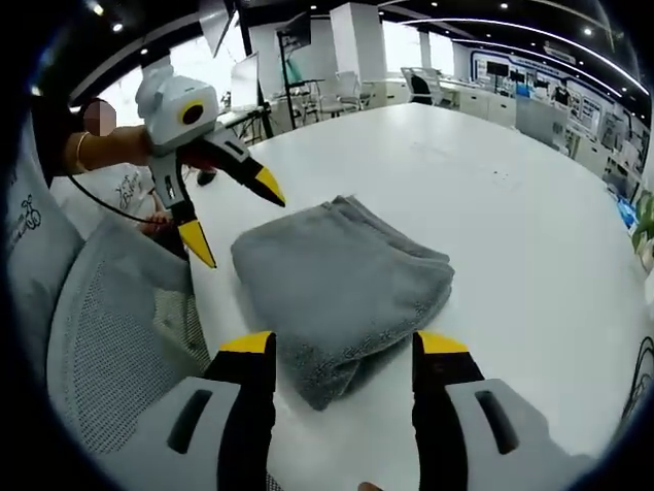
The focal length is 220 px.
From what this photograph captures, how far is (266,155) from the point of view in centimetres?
59.4

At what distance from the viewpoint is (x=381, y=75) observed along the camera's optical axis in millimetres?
3469

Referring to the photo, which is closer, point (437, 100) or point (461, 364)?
point (461, 364)

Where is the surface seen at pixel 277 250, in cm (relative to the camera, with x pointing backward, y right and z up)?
(-21.2, -4.9, -0.5)

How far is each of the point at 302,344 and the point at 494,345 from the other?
181mm

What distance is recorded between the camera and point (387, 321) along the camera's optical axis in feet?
0.471

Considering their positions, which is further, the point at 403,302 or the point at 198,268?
the point at 198,268

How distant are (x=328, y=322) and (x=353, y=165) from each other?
37.0cm

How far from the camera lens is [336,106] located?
2723mm

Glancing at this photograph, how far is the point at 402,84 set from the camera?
2.574 meters

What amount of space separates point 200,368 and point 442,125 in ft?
2.935

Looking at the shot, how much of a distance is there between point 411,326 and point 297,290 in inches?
3.73

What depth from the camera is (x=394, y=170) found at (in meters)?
0.399

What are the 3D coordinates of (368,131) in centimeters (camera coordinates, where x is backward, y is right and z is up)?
(-60.6, 12.6, 35.6)

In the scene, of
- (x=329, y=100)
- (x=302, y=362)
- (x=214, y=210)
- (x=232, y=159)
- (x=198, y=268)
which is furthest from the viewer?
(x=329, y=100)

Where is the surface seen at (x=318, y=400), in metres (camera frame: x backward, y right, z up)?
(-0.133, -0.008, -0.117)

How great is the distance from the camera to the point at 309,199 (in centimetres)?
37.0

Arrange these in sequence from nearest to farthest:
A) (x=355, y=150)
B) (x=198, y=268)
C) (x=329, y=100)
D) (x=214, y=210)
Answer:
(x=198, y=268)
(x=214, y=210)
(x=355, y=150)
(x=329, y=100)

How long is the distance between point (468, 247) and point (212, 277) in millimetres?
349

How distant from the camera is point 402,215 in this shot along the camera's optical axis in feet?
0.991

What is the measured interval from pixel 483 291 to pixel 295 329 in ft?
0.655

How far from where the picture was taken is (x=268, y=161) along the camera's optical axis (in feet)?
1.809

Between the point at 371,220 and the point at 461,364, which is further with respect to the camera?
the point at 371,220
